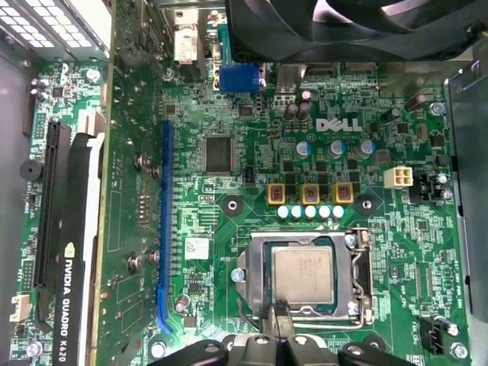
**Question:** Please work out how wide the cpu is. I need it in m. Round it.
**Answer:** 0.03

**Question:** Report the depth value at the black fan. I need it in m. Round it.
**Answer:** 0.12

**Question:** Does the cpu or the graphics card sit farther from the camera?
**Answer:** cpu

